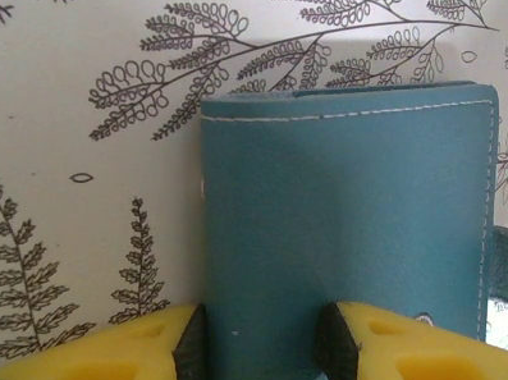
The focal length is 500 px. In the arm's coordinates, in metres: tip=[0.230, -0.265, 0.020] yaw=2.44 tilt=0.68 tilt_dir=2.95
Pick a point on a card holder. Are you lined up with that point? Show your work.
Card holder: pixel (347, 193)
Spot straight below the gripper: (266, 325)
Offset right in the image ≈ 0.011 m
Offset up in the image ≈ 0.025 m
Image right, in the arm's axes = (cos(yaw), sin(yaw)) = (cos(2.44), sin(2.44)) = (-0.764, 0.645)
Image up, in the arm's axes = (-sin(yaw), cos(yaw)) = (-0.645, -0.764)
Move = offset right * image right + offset up * image up = 0.011 * (-0.764, 0.645) + 0.025 * (-0.645, -0.764) = (-0.025, -0.012) m
Goal = tip + move = (0.230, -0.265) + (-0.025, -0.012) = (0.205, -0.277) m
Length of the move = sqrt((-0.025)^2 + (-0.012)^2) = 0.028 m
Lined up (within 0.02 m)? 0.028 >= 0.02, so no
